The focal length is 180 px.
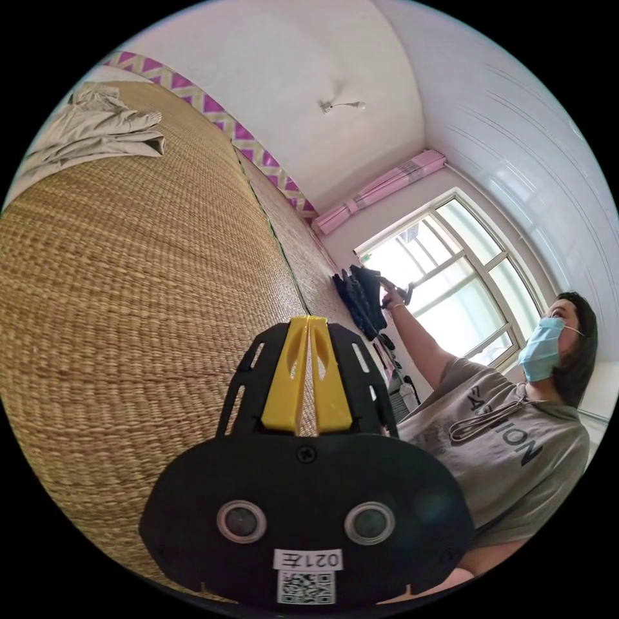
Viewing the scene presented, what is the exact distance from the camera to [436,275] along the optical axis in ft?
7.855

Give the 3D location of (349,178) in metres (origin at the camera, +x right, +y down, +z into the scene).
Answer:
(0.670, -2.319, 2.530)

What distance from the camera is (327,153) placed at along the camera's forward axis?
2.028m

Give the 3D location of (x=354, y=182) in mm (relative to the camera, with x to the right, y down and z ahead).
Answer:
(769, -2309, 2630)

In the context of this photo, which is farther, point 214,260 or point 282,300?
point 282,300

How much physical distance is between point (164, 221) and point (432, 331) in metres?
2.998

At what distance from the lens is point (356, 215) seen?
2.795m

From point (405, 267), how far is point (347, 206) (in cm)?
136.4

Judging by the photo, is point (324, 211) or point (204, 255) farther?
point (324, 211)

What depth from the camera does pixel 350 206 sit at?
264.7cm

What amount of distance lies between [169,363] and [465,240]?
362.6cm

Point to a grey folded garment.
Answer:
[97,132]

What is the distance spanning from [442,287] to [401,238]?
1.064 m

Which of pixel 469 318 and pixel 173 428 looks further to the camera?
pixel 469 318

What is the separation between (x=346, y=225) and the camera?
285.4 centimetres

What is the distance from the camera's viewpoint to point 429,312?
94.86 inches

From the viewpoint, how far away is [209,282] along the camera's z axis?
0.259 meters

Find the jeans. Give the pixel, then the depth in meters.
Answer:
(361,300), 1.354 meters

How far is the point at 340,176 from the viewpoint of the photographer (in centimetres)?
244.8
